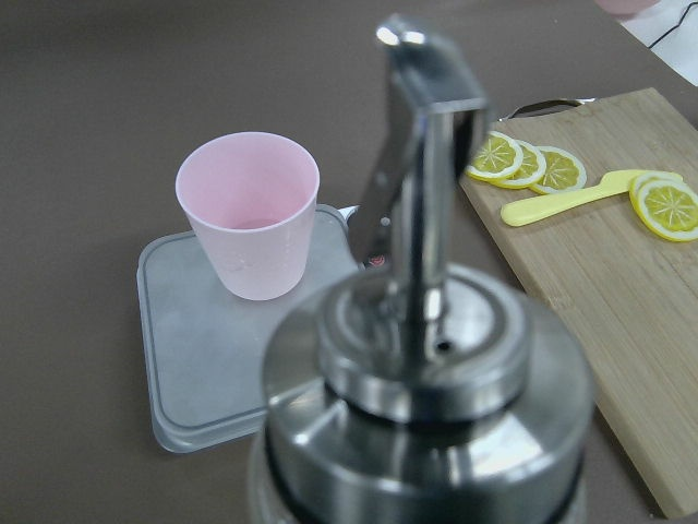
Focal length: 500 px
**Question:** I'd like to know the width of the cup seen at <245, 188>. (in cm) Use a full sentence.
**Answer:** The width of the cup seen at <245, 188> is 7.1 centimetres.

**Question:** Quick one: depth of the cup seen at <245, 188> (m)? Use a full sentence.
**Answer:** Relative to the camera, the cup seen at <245, 188> sits at a depth of 0.316 metres.

